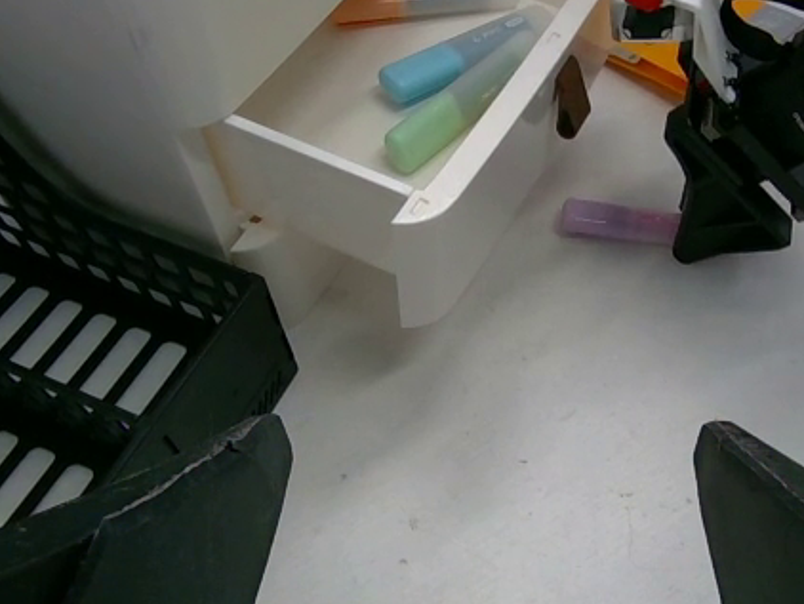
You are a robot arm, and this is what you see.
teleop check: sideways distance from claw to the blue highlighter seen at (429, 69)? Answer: 4.3 cm left
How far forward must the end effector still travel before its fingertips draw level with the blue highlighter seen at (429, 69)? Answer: 29.2 cm
